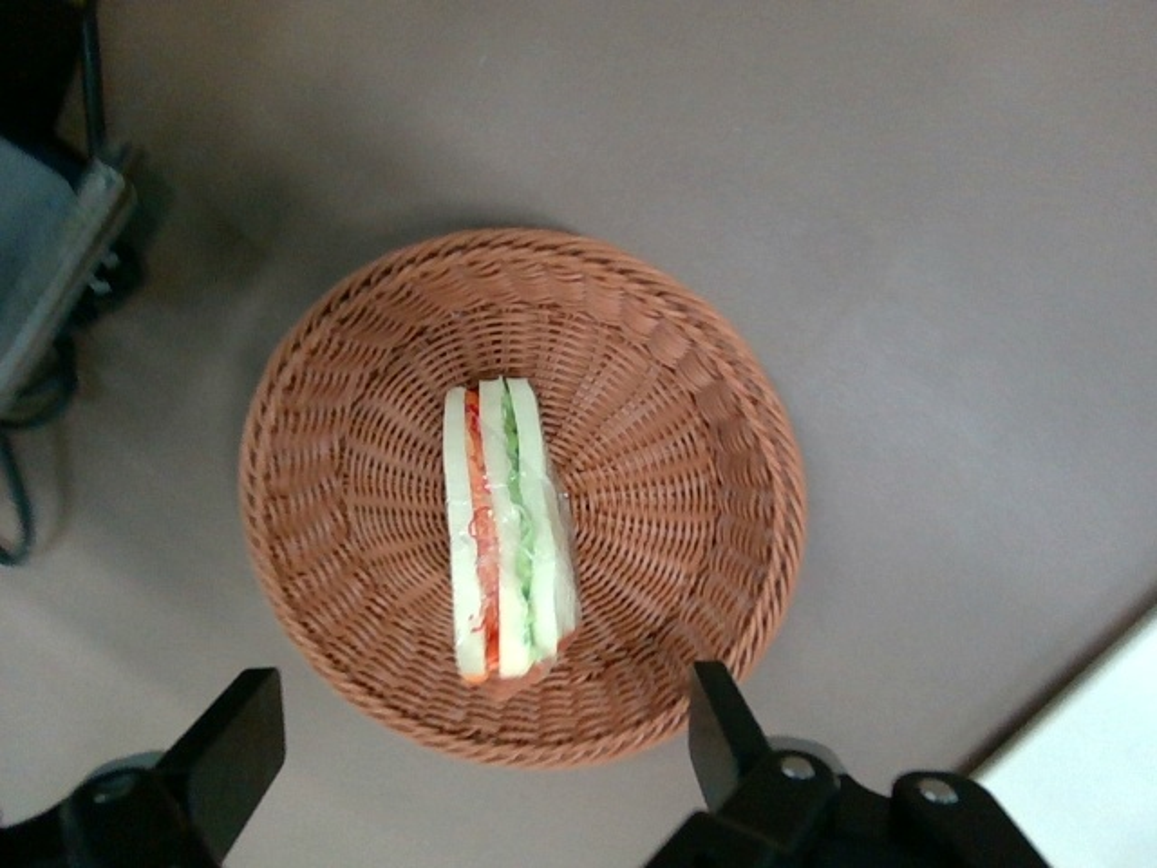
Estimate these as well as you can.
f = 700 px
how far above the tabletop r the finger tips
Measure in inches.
about 9.6 inches

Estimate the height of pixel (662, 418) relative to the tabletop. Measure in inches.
about 0.7 inches

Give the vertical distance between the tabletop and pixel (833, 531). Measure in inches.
about 0.0 inches

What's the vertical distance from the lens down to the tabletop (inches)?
about 15.3 inches

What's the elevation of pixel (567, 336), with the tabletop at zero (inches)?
about 0.6 inches

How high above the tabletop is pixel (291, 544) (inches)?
about 1.6 inches

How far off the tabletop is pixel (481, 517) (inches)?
about 3.5 inches

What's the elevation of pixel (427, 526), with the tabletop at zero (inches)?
about 0.6 inches

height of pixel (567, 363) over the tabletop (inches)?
about 0.6 inches

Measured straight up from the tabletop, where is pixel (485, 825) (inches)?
about 0.0 inches

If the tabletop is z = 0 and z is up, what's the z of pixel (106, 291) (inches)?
about 0.8 inches

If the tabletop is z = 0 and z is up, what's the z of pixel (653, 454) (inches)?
about 0.7 inches

